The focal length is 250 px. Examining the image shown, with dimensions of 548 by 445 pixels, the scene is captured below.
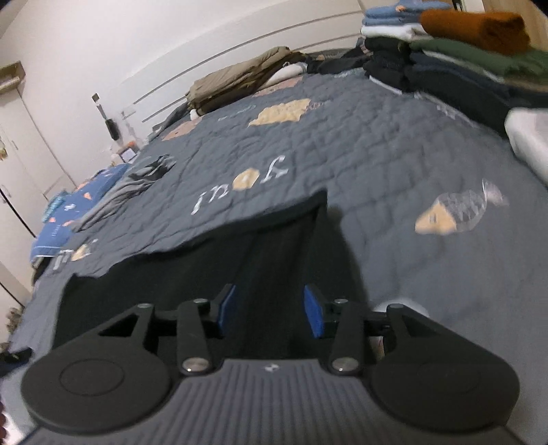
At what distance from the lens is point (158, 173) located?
749 millimetres

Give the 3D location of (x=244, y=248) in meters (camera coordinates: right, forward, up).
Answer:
(-0.031, 0.299, -0.021)

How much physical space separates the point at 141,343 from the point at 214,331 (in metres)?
0.034

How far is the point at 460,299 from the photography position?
17.1 cm

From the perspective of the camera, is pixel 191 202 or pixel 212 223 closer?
pixel 212 223

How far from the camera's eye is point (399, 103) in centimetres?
50.5

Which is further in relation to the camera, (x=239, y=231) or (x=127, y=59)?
(x=127, y=59)

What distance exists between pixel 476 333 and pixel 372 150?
1.092 feet

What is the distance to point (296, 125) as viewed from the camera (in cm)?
61.2

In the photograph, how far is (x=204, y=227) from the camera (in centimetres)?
42.1

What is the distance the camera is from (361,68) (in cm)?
88.2

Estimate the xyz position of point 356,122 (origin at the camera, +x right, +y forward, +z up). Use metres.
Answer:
(0.186, 0.499, 0.235)

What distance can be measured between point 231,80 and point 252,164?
935 millimetres

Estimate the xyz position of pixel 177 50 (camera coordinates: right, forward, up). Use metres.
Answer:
(-0.607, 1.287, 1.178)

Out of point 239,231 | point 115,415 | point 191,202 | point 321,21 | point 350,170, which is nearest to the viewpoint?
point 115,415

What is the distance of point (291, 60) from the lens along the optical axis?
1.219m

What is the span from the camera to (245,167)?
0.529m

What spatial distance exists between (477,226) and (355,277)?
0.493 ft

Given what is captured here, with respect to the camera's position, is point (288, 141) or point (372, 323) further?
point (288, 141)

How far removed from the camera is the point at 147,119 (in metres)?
1.600

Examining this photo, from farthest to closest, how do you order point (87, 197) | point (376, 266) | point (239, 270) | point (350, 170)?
point (87, 197) → point (350, 170) → point (239, 270) → point (376, 266)

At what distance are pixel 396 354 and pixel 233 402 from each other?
0.044 meters

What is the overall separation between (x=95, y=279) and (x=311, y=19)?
1.716 metres
